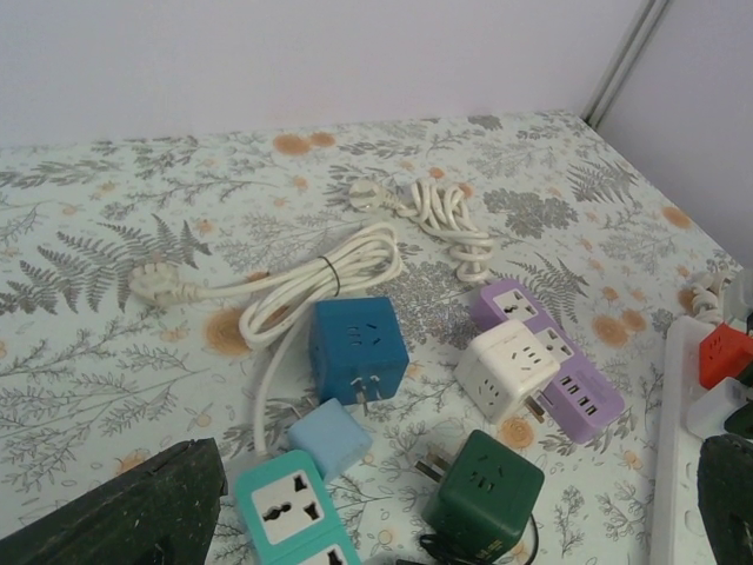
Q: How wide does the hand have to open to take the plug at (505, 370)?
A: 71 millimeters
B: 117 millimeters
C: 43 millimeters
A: A
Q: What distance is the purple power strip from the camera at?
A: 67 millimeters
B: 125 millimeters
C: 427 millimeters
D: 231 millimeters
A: C
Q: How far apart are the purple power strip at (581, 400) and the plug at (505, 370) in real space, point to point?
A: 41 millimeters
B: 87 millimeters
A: B
